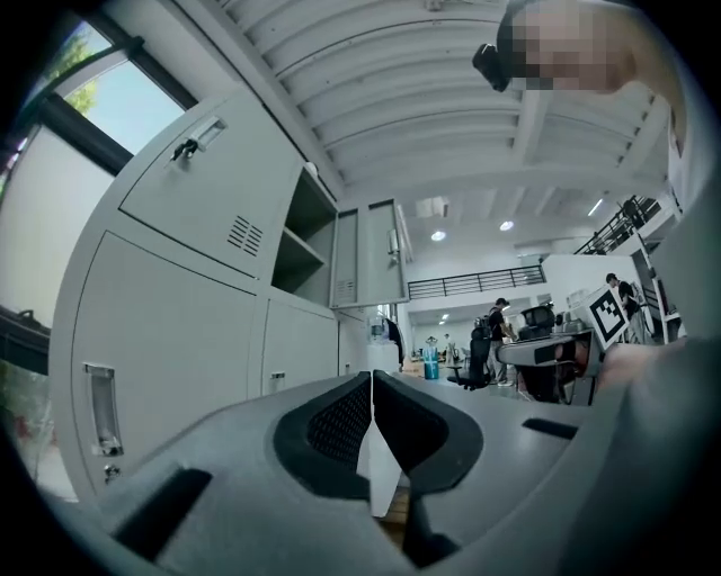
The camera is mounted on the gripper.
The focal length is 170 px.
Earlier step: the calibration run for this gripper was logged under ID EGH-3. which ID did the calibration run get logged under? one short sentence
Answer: The calibration run was logged under ID EGH-3.
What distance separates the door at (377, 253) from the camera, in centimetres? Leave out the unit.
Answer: 56.3
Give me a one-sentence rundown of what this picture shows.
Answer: A fisheye gripper view of grey metal lockers with one door open, in a bright white-ceilinged workspace with a person close by at upper right and others in the background.
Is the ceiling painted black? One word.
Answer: No
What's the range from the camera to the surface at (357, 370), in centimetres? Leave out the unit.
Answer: 65.9
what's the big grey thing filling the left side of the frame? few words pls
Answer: Metal storage lockers
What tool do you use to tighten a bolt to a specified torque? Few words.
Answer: A torque wrench
